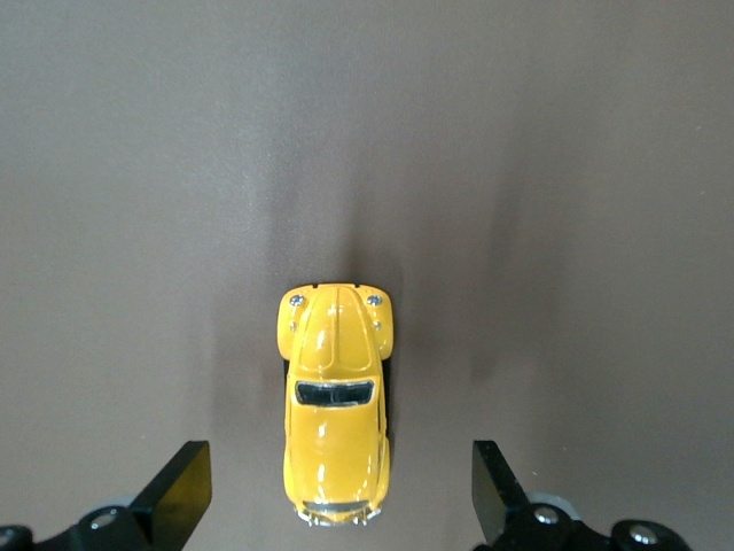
The camera is separated from the car located at (x=336, y=392) by 171 mm.
The z-distance from the camera to point (x=106, y=445) is 203 mm.
Measured from the camera, point (x=247, y=116) is 183 mm away.
The 3D distance between the car located at (x=336, y=392) and point (x=106, y=445) comes to 119 mm.
